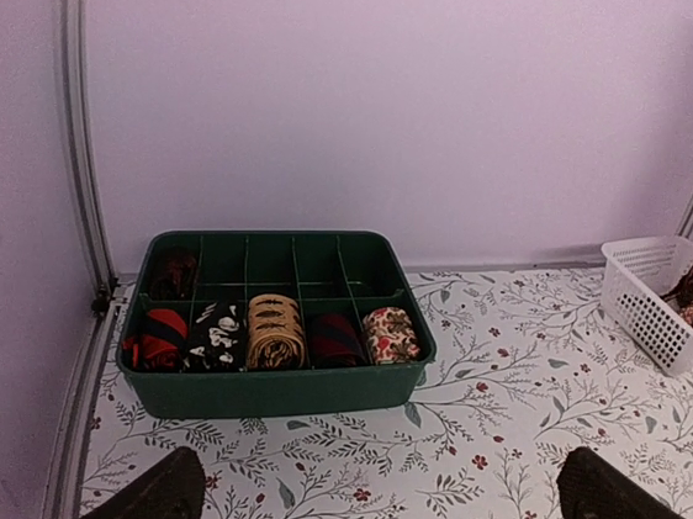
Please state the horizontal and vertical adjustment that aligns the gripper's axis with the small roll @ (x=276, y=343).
10.2 centimeters to the left; 15.2 centimeters down

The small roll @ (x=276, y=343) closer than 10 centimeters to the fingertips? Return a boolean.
false

